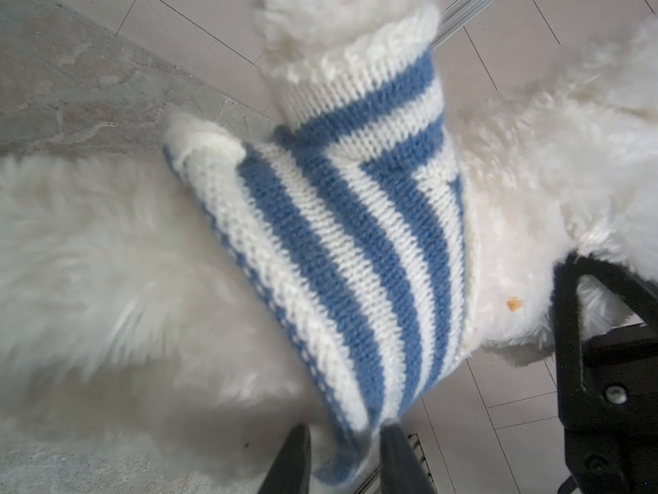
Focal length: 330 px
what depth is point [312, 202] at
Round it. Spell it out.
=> Eight centimetres
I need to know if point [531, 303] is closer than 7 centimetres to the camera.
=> No
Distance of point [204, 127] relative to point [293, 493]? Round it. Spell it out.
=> Eight centimetres
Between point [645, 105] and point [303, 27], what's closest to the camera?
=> Point [303, 27]
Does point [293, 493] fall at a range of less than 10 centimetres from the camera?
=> Yes
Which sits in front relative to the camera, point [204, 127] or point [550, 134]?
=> Point [204, 127]
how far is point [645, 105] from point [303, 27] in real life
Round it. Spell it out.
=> Eleven centimetres
